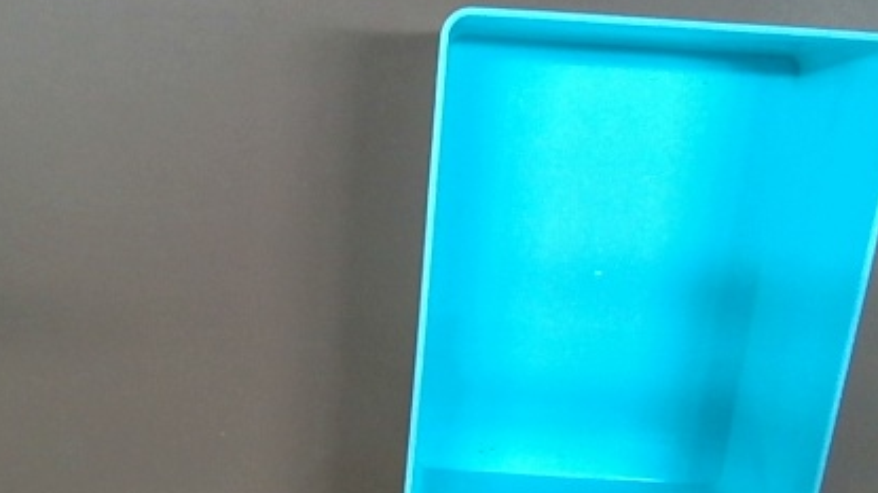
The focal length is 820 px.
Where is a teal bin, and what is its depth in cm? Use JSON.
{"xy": [659, 191], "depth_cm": 52.9}
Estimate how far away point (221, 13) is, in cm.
51.1
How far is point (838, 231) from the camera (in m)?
0.444
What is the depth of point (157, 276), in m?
0.556
